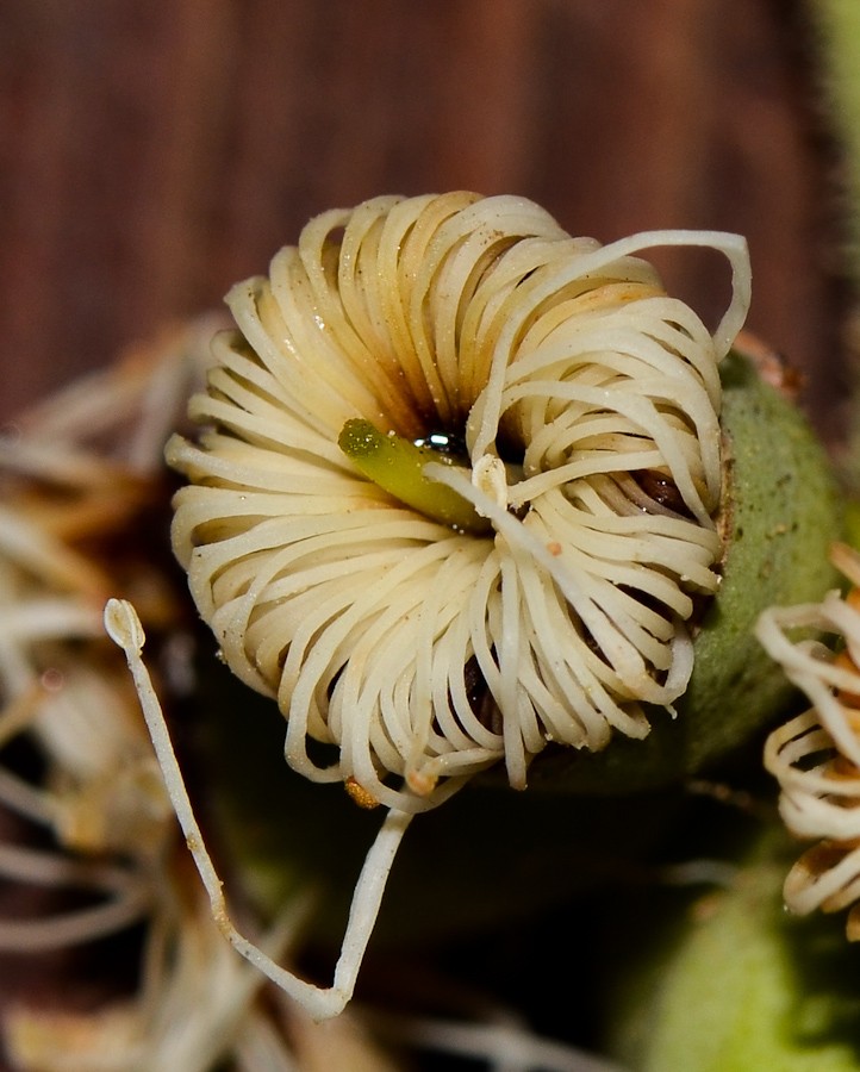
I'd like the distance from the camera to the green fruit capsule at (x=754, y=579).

1.4 inches

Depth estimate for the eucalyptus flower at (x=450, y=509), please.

1.3 inches

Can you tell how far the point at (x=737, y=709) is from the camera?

1.4 inches

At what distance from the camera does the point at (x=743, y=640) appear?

1.4 inches

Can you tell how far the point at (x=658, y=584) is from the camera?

1.3 inches

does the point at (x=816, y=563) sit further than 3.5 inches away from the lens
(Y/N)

N

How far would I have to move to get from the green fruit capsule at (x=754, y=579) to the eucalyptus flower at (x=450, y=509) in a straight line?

0.2 inches

